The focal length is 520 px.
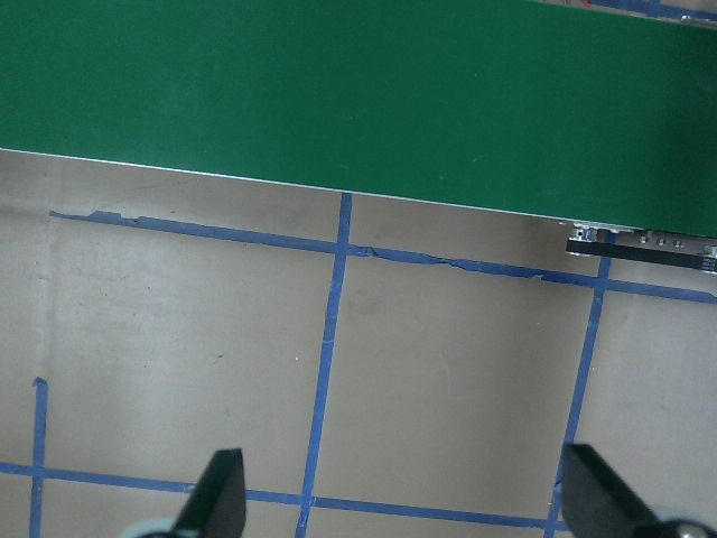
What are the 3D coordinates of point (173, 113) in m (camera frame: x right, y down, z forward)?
(-0.133, -0.110, 0.368)

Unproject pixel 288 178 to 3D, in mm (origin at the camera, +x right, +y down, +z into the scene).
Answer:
(-52, -65, 377)

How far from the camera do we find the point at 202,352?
46.7 cm

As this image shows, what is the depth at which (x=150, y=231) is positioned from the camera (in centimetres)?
45.0

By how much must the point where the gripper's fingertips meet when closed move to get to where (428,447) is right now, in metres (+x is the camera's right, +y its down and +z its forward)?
(0.052, 0.110, 0.329)

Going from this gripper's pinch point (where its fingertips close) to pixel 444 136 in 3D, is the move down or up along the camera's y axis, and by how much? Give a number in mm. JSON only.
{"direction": "up", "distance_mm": 154}

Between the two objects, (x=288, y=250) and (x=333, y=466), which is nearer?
(x=288, y=250)

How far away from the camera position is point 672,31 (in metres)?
0.375

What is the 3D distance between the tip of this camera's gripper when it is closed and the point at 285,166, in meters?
0.261

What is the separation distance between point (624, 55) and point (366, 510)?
1.455 ft

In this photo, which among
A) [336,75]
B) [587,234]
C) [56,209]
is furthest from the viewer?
[56,209]

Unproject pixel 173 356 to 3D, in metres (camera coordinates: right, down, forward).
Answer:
(-0.168, 0.079, 0.467)

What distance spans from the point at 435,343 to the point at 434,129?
0.643ft

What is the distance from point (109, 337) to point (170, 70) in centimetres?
24.0

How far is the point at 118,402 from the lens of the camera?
18.52 inches

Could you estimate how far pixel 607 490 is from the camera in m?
0.118

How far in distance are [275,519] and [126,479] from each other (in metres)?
0.143

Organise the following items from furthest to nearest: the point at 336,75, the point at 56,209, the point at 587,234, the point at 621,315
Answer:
1. the point at 621,315
2. the point at 56,209
3. the point at 587,234
4. the point at 336,75

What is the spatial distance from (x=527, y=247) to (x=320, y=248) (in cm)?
18.4

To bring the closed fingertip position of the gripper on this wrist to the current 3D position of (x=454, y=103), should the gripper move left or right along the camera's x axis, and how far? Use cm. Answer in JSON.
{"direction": "right", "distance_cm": 5.6}

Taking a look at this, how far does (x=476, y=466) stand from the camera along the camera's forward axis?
0.494 m

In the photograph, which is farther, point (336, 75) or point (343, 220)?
point (343, 220)

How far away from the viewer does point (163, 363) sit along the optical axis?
18.39 inches

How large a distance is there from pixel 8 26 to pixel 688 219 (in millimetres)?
510

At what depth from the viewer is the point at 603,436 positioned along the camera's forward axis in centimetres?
49.6

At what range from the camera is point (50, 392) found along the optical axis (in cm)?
46.6
